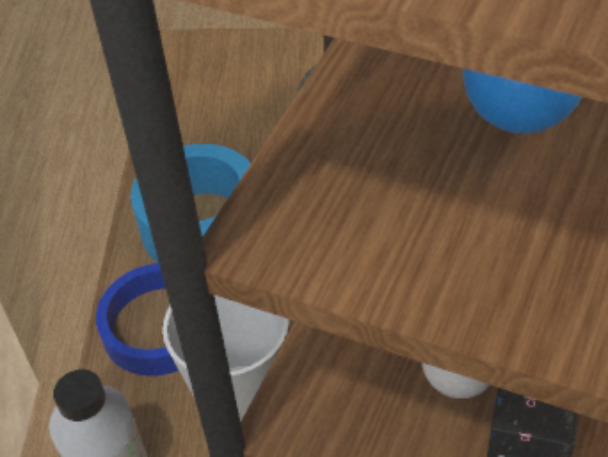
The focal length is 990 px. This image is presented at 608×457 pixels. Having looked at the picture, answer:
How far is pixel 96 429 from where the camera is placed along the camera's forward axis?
0.641 metres

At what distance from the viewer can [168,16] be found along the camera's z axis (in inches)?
88.97

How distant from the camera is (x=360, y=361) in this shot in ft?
1.872

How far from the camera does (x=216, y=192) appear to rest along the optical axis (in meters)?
0.898
